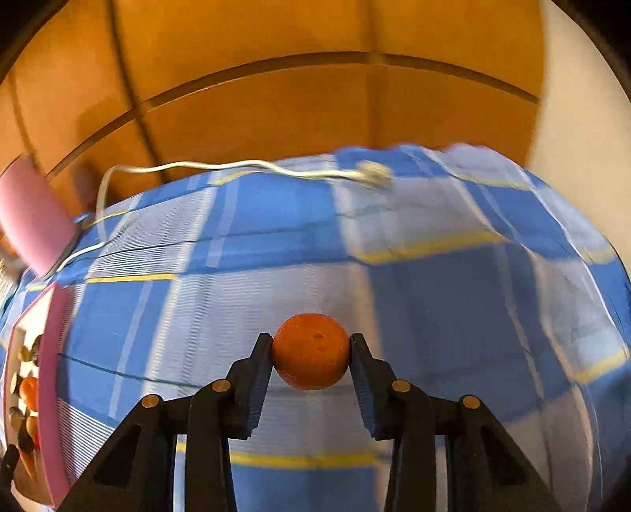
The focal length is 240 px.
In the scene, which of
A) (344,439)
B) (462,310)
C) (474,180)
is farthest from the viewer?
(474,180)

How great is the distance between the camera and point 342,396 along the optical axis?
0.451 ft

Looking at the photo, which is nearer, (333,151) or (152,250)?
(152,250)

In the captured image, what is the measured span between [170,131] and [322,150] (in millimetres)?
260

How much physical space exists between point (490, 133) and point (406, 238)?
1.181 feet

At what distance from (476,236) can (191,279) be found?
26.6 centimetres

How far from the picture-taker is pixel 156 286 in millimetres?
212

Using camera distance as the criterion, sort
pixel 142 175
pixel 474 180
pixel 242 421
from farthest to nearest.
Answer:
1. pixel 142 175
2. pixel 474 180
3. pixel 242 421

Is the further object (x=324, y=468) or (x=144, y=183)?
(x=144, y=183)

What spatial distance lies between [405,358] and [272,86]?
37.0 centimetres

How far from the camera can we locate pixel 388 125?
318 mm

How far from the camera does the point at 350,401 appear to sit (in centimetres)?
13.5

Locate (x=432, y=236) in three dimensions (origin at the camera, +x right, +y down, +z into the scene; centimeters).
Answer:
(10.8, -3.4, 19.2)

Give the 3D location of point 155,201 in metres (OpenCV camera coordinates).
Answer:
(-0.249, -0.118, 0.321)

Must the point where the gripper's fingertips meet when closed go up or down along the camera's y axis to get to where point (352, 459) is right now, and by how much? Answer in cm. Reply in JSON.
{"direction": "down", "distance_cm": 7.2}

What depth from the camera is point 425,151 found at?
1.093ft

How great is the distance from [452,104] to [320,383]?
43.9 cm

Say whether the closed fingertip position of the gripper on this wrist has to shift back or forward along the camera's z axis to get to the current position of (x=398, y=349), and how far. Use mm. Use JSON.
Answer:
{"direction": "forward", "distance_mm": 23}

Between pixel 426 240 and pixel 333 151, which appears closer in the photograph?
pixel 426 240

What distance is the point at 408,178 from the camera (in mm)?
283

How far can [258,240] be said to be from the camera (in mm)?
234

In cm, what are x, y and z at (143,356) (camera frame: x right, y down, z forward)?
(-14.4, 7.0, 16.5)

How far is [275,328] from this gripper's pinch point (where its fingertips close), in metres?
0.05

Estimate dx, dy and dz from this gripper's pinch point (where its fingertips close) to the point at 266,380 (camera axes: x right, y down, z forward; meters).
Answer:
(-0.020, 0.010, -0.031)

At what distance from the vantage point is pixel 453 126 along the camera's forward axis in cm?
30.6

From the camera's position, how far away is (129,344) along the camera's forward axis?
172mm

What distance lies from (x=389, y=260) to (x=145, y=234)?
0.987 feet
